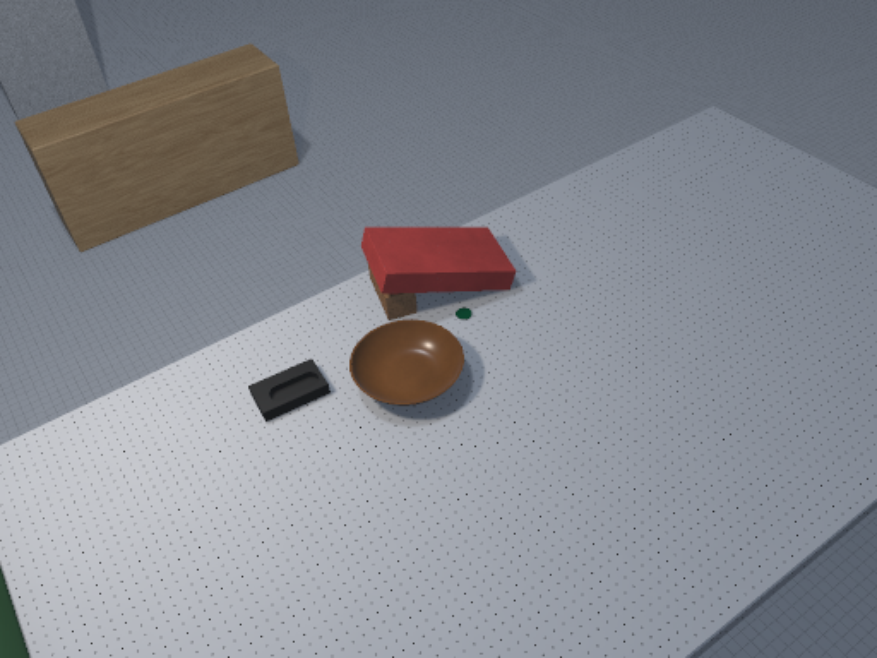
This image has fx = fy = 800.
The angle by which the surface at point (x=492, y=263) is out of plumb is 73°.
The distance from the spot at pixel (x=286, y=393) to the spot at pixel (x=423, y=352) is 18.3 centimeters.
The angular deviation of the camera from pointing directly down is 45°.
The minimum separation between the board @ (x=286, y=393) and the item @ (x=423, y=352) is 3.2 centimeters.
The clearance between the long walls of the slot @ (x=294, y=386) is 2.6 centimeters.
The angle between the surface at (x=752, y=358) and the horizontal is 0°.
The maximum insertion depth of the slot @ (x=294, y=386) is 0.9 centimeters.
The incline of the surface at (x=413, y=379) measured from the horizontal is 0°.
